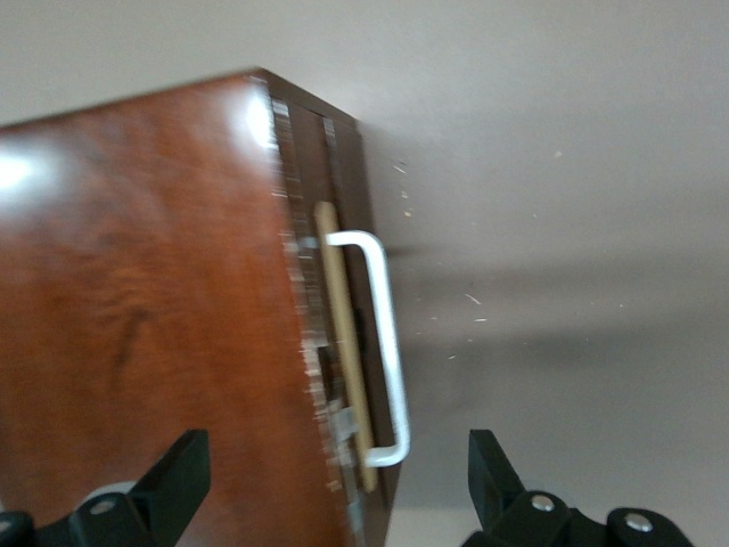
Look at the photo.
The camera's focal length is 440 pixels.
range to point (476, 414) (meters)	0.456
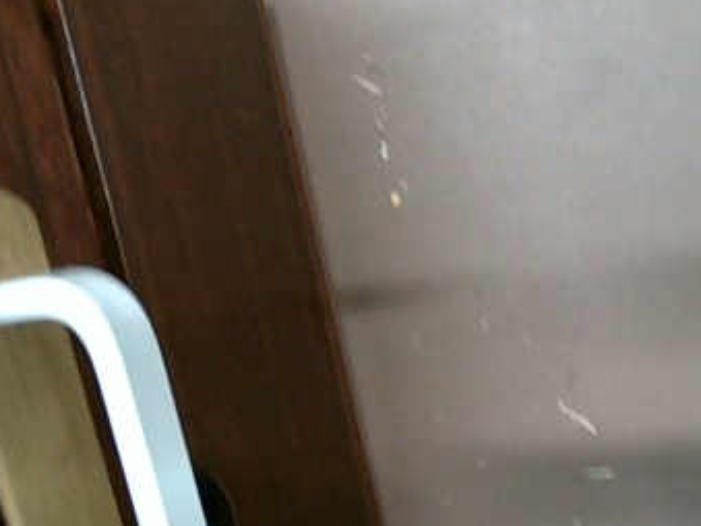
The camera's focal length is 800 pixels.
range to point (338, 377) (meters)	0.312
